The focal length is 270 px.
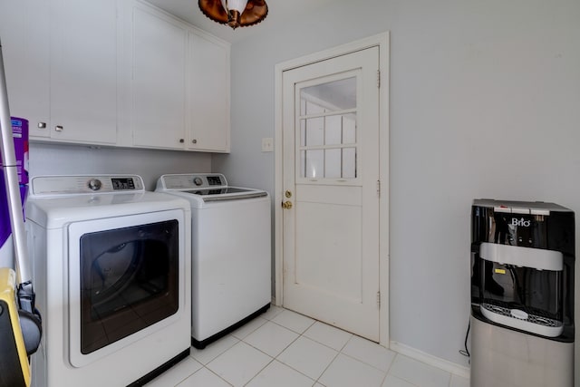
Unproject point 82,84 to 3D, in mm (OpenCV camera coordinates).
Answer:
(-1281, -670, 1668)

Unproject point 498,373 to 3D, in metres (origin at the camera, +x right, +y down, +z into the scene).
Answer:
(0.87, 0.75, 1.13)

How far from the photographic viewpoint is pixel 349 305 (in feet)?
6.47

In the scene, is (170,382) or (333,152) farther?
(333,152)

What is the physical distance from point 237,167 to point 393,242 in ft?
5.07

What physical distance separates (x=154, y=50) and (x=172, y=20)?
1.00 ft

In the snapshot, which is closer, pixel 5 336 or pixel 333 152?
pixel 5 336

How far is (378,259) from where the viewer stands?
6.03ft

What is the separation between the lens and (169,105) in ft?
6.95

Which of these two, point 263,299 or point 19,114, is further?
point 263,299

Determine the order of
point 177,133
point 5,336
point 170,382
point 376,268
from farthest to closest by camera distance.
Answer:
point 177,133
point 376,268
point 170,382
point 5,336

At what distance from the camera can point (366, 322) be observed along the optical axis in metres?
1.90

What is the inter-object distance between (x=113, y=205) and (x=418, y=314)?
1868mm

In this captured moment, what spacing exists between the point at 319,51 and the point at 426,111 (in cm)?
93

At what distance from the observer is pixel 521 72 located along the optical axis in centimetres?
136

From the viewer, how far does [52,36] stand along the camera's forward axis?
154cm

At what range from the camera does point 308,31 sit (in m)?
2.10

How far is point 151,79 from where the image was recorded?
200 cm

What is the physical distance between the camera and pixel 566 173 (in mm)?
1279

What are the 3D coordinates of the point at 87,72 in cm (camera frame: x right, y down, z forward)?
(-126, -75, 168)

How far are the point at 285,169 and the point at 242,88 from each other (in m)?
0.91

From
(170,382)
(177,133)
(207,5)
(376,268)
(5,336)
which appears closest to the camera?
(5,336)

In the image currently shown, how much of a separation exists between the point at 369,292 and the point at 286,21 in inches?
85.9
